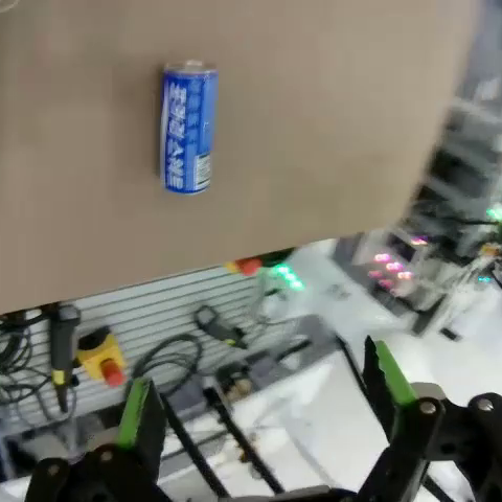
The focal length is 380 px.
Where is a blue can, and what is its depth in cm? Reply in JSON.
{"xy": [189, 83], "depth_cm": 31.6}
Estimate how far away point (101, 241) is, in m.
0.419
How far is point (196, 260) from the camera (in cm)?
53.1
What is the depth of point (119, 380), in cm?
65.9
